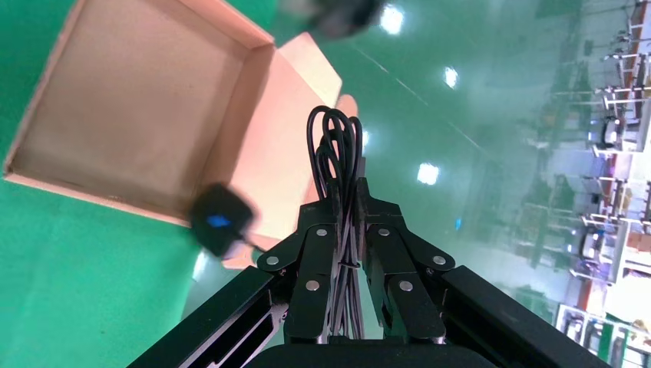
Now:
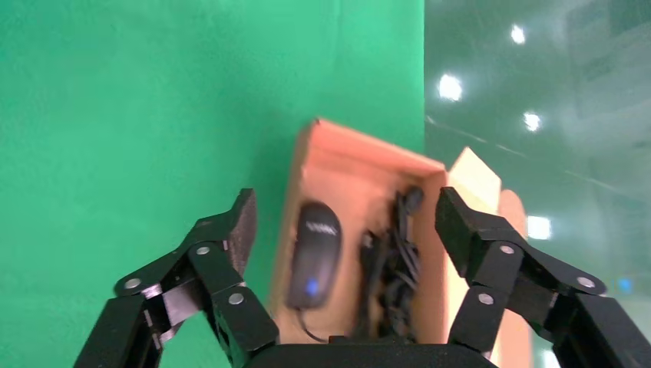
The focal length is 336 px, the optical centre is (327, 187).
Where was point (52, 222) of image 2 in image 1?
out of view
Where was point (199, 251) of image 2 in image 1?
on the gripper
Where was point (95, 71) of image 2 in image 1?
out of view
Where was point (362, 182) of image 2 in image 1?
[184, 30]
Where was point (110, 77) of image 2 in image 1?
out of view
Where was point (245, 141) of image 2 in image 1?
out of view
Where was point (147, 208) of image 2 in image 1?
out of view
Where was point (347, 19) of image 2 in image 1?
out of view
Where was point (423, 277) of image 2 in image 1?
[229, 139]
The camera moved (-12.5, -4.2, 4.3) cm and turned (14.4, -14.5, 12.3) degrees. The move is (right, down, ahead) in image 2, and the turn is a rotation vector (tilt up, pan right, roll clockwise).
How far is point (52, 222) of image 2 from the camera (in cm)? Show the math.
In image 1: out of view, so can't triangulate
Depth by eye ≈ 25.4 cm
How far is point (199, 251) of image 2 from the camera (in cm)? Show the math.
In image 1: it moves with the camera, so can't triangulate
Depth by eye ≈ 10.7 cm
